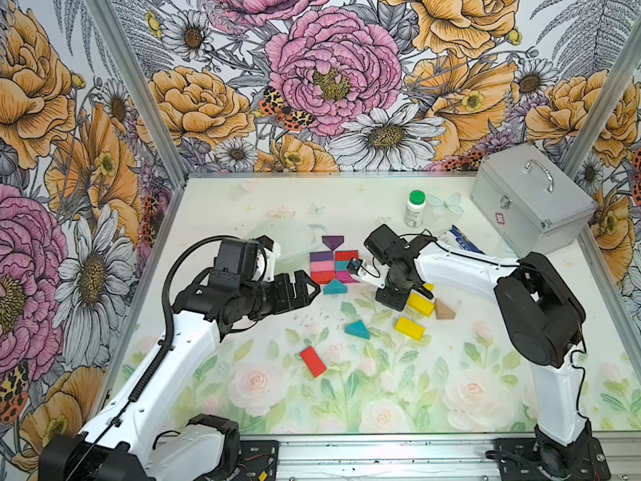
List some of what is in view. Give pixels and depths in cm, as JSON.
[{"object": "teal triangle lower cluster", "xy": [334, 287], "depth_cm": 97.4}, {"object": "purple triangular block", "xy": [332, 241], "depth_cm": 105.9}, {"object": "silver metal case", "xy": [529, 195], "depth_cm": 99.3}, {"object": "aluminium front rail", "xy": [319, 464], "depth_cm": 76.6}]
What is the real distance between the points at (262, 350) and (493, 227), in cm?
67.4
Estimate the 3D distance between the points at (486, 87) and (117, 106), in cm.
90.9
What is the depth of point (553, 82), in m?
1.044
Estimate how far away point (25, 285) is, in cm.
69.1
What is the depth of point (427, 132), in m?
1.155
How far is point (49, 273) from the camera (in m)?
0.745
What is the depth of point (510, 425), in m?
0.797
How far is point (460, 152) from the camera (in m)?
1.224
